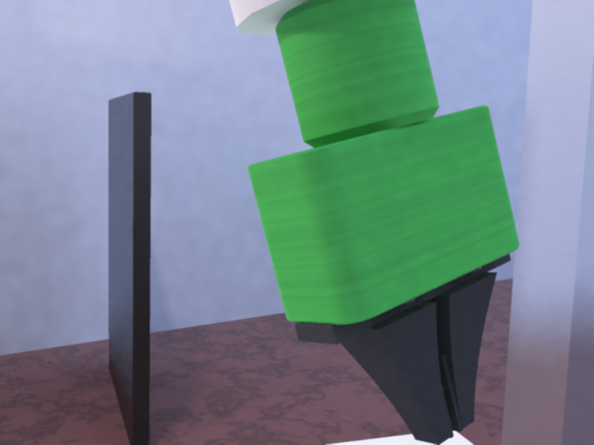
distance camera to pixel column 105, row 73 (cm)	304
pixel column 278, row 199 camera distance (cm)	22
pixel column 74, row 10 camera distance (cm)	294
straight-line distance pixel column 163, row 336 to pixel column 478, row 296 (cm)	313
